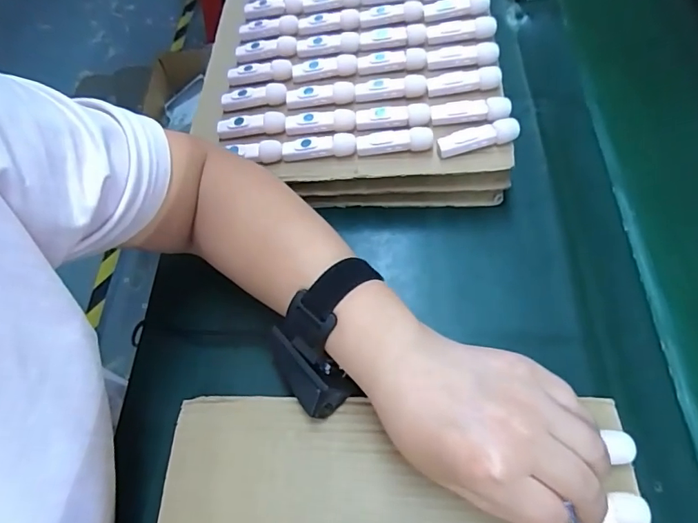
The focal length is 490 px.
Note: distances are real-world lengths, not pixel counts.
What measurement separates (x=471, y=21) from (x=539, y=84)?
95 mm

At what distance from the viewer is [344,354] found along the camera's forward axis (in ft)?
0.95

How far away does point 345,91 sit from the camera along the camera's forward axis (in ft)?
1.52

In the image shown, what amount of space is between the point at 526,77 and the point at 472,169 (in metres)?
0.17

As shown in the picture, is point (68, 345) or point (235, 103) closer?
point (68, 345)

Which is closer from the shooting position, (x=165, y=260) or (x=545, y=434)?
(x=545, y=434)

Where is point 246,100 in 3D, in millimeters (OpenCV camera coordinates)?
(-100, -156, 469)

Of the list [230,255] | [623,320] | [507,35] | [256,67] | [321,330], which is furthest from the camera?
[507,35]

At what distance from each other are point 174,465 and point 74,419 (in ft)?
0.31

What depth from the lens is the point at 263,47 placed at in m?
0.50

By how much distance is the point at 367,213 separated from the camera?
1.505 ft

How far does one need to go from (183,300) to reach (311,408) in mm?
151

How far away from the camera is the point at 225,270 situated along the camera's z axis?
1.181ft

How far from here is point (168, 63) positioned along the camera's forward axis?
3.767 ft

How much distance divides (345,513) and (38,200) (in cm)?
25.4

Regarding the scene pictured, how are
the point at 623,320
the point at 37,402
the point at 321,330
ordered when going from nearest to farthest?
the point at 37,402 < the point at 321,330 < the point at 623,320

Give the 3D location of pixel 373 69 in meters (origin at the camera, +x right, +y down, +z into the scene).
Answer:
(0.023, -0.188, 0.483)

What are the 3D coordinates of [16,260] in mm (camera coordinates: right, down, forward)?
(-157, 0, 220)

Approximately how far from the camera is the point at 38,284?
23.0 cm

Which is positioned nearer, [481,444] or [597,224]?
[481,444]

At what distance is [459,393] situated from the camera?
10.18 inches

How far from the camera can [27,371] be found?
229 mm

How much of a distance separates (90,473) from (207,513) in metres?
0.08
